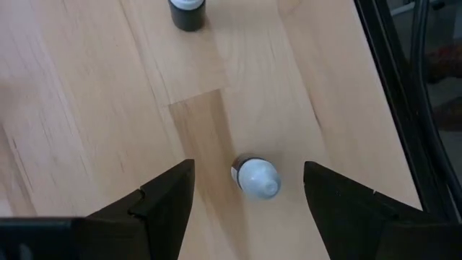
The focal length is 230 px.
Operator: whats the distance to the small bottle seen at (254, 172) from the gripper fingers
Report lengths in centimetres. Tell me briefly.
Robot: The fingertips are 0.9cm from the small bottle seen at (254, 172).
